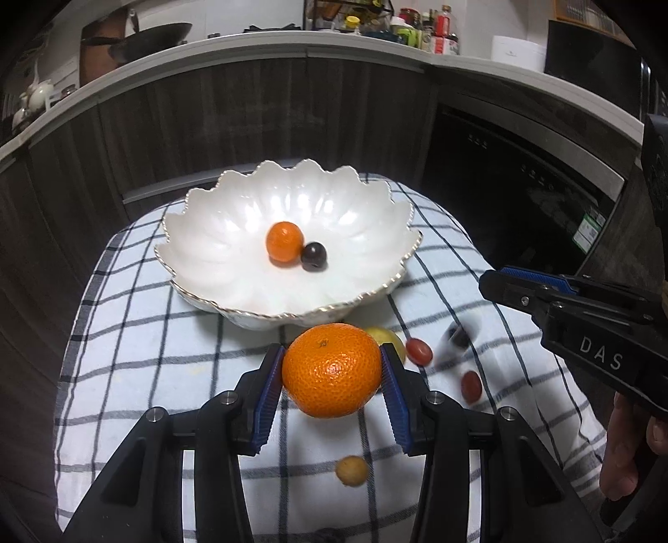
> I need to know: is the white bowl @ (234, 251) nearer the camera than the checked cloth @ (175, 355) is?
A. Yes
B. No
B
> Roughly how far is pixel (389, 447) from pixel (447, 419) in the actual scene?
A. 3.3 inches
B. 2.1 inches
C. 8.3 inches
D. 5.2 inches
D
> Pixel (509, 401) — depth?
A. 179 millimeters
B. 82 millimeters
A
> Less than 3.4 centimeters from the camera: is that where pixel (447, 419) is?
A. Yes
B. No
B
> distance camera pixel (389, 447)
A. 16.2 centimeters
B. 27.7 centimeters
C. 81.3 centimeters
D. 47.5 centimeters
A
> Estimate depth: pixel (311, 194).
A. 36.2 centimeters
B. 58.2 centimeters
A
